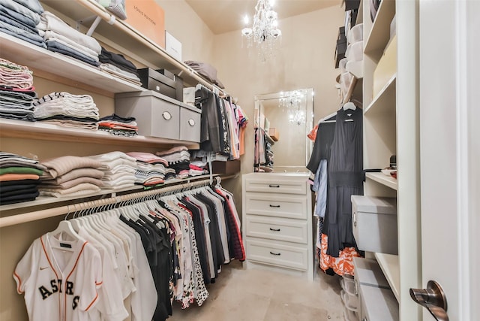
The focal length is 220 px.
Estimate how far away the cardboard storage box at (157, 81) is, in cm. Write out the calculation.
Edge pixels: (138, 75), (177, 89)
True size: about 31.3 cm
Size in pixels = sqrt((177 - 138)^2 + (89 - 75)^2) = 41 px
Depth = focal length * true size / size in pixels = 220 * 31.3 / 41 = 168.0 cm
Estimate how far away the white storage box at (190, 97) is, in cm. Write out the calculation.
Edge pixels: (189, 87), (189, 104)
True size: about 17.4 cm
Size in pixels = 104 - 87 = 17 px
Depth = focal length * true size / size in pixels = 220 * 17.4 / 17 = 225.2 cm
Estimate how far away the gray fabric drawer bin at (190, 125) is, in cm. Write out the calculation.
Edge pixels: (190, 105), (190, 141)
True size: about 31.5 cm
Size in pixels = 141 - 105 = 36 px
Depth = focal length * true size / size in pixels = 220 * 31.5 / 36 = 192.5 cm
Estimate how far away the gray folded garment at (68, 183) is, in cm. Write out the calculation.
Edge pixels: (41, 184), (102, 181)
True size: about 30.1 cm
Size in pixels = sqrt((102 - 41)^2 + (184 - 181)^2) = 61 px
Depth = focal length * true size / size in pixels = 220 * 30.1 / 61 = 108.6 cm
